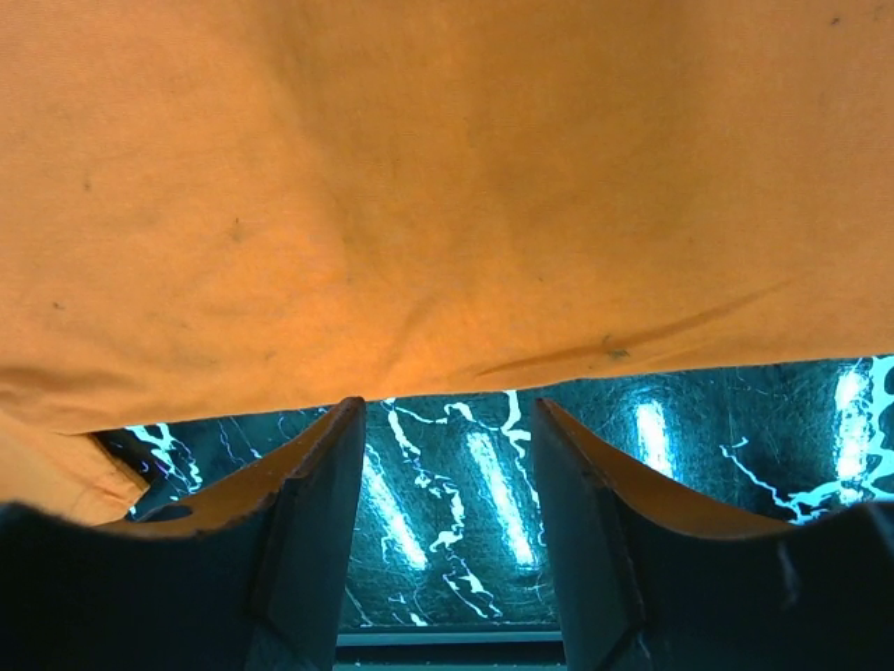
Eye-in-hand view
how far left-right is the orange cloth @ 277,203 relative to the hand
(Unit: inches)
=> left 2.3
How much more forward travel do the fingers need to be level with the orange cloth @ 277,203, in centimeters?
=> 7.4
